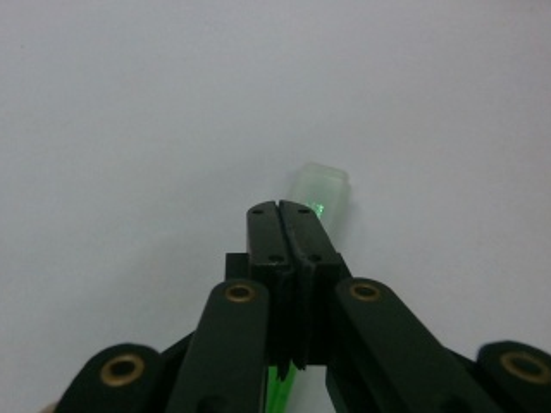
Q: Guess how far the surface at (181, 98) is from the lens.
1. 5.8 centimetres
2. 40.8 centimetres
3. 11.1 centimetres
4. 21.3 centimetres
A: 4. 21.3 centimetres
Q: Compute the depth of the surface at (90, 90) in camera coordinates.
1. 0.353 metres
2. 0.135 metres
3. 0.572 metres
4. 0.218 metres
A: 4. 0.218 metres
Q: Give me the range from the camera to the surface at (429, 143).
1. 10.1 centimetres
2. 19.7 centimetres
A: 2. 19.7 centimetres
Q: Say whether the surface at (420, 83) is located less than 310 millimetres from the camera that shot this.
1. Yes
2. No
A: 1. Yes
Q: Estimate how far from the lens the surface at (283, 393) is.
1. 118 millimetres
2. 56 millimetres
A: 1. 118 millimetres
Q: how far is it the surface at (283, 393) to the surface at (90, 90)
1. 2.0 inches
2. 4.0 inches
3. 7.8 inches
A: 3. 7.8 inches
